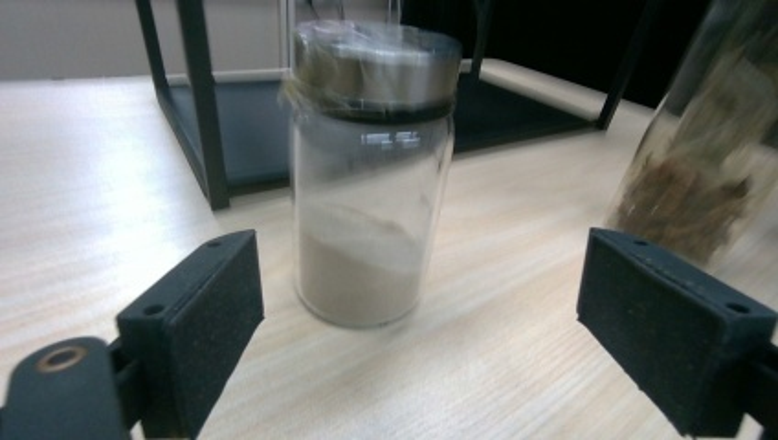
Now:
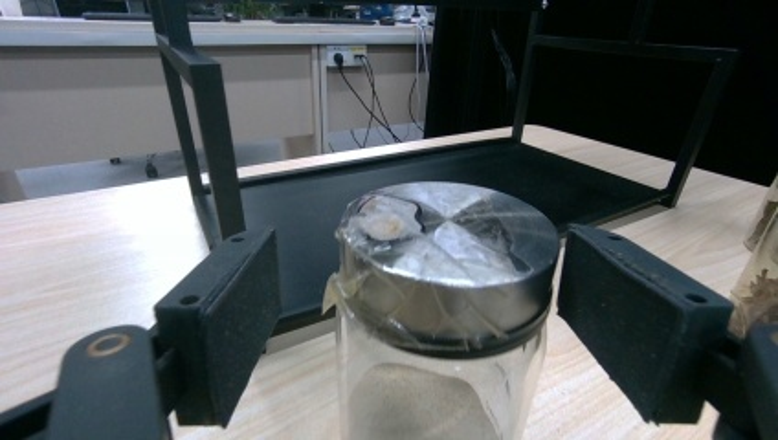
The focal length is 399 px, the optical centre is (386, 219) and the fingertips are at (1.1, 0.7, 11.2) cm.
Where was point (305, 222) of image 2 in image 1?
[272, 118]
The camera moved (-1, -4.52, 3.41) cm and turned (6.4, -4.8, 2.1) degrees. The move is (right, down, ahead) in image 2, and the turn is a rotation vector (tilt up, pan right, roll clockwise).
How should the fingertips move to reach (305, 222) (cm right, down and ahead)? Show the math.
Same point in image 1: (272, 118)
Lens distortion: small
Without the rotation = (272, 118) rotated by (-6.4, 4.8, -2.1) degrees = (307, 169)
Disparity in y = 169 - 222 = -53 px
Pixels from centre = 169 - 219 = -50 px
Depth = (focal length * move down - pixels from centre * move ahead) / disparity = (399 * (-4.52) - (-50) * 3.41) / (-53) = (-1803.48 - (-170.5)) / (-53) = -1632.98 / (-53) = 30.8 cm
Right of the camera = (x - centre x) * depth / focal length = (305 - 386) * 30.8 / 399 = -6.3 cm
Down from the camera = (y - centre y) * depth / focal length = (222 - 219) * 30.8 / 399 = 0.2 cm
From the fingertips = (right, down, depth) - fingertips = (-6.3, 0.2, 30.8) - (1.1, 0.7, 11.2) = (-7.4, -0.5, 19.6) cm
Between the fingers? no
